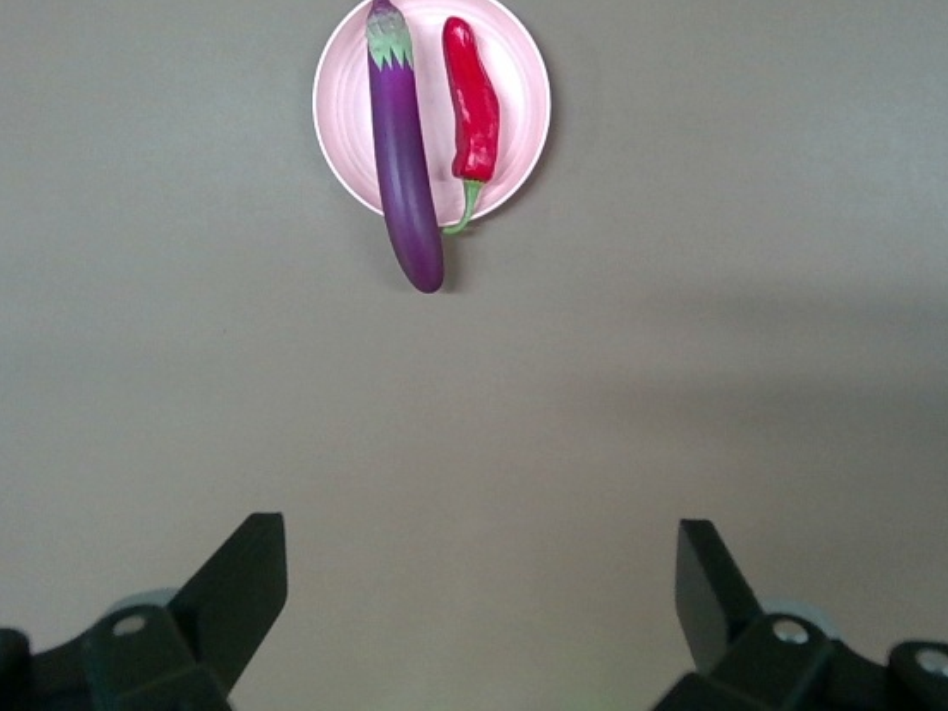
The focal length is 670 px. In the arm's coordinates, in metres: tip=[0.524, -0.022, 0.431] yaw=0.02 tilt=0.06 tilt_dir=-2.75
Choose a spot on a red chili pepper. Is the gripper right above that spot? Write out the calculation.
Red chili pepper: at (473, 102)
Spot straight below the gripper: (539, 323)
Gap right in the picture ≈ -0.050 m
Gap up in the picture ≈ 0.187 m
Picture right, in the arm's axes = (cos(yaw), sin(yaw)) = (cos(0.02), sin(0.02)) = (1.000, 0.020)
Picture up, in the arm's axes = (-sin(yaw), cos(yaw)) = (-0.020, 1.000)
Move = gap right × picture right + gap up × picture up = -0.050 × (1.000, 0.020) + 0.187 × (-0.020, 1.000) = (-0.054, 0.186) m
New position = tip + move = (0.524, -0.022) + (-0.054, 0.186) = (0.470, 0.164) m
Distance to move = √((-0.054)² + 0.186²) = 0.194 m
Lined up (within 0.02 m)? 0.194 ≥ 0.02, so no
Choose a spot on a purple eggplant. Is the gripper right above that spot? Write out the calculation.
Purple eggplant: at (406, 145)
Spot straight below the gripper: (539, 323)
Gap right in the picture ≈ -0.101 m
Gap up in the picture ≈ 0.151 m
Picture right, in the arm's axes = (cos(yaw), sin(yaw)) = (cos(0.02), sin(0.02)) = (1.000, 0.020)
Picture up, in the arm's axes = (-sin(yaw), cos(yaw)) = (-0.020, 1.000)
Move = gap right × picture right + gap up × picture up = -0.101 × (1.000, 0.020) + 0.151 × (-0.020, 1.000) = (-0.104, 0.149) m
New position = tip + move = (0.524, -0.022) + (-0.104, 0.149) = (0.420, 0.127) m
Distance to move = √((-0.104)² + 0.149²) = 0.182 m
Lined up (within 0.02 m)? 0.182 ≥ 0.02, so no
